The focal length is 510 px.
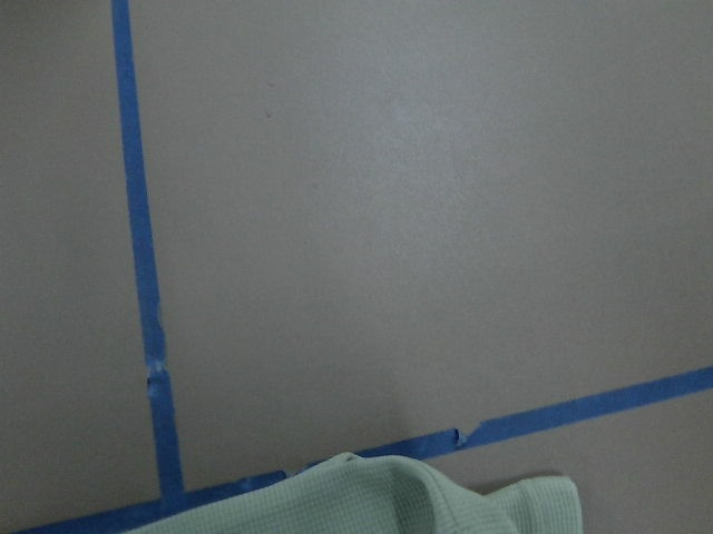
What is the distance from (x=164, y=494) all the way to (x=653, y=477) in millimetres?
213

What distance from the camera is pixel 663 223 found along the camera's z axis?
0.890ft

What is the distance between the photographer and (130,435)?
22.4 centimetres

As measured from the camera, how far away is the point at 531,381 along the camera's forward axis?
0.24 meters

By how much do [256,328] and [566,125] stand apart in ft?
0.66

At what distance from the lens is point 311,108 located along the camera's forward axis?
11.26 inches

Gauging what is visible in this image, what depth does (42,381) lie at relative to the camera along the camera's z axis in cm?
23.1

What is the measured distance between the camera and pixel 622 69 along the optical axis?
0.30 m

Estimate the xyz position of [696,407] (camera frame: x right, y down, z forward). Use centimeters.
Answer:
(15.8, 6.6, 23.9)

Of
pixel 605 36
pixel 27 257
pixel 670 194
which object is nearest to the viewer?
pixel 27 257

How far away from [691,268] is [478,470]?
152mm

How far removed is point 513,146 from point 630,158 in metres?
0.07

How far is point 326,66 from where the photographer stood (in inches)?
11.65

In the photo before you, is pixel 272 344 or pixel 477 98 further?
pixel 477 98

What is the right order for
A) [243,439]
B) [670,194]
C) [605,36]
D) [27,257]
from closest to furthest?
[243,439]
[27,257]
[670,194]
[605,36]

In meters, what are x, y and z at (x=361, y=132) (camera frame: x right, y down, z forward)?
(0.002, -0.073, 0.282)

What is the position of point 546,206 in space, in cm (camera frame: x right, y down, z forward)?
(9.9, -3.1, 27.1)

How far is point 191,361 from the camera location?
0.776 ft

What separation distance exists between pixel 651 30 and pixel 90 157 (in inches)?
13.21

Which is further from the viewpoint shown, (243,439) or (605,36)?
(605,36)

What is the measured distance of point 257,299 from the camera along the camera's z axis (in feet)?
0.81

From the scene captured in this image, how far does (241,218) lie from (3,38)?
18.2 cm

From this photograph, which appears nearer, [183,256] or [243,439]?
[243,439]
